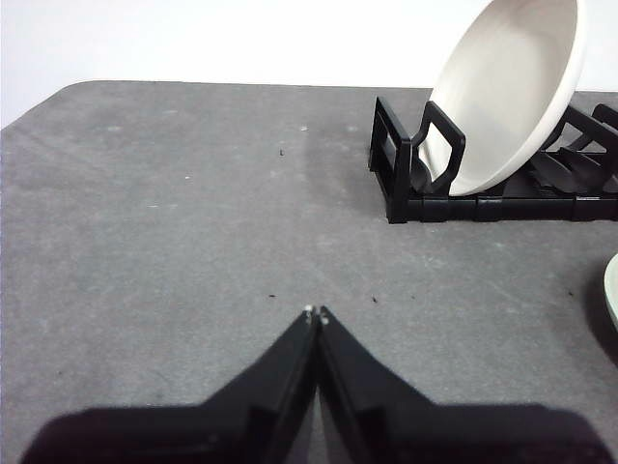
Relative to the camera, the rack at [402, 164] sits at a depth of 0.379m.
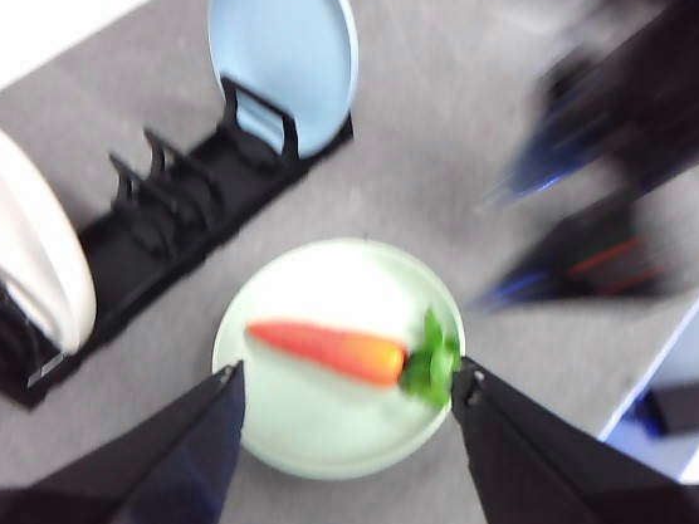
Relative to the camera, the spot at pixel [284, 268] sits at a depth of 0.498m.
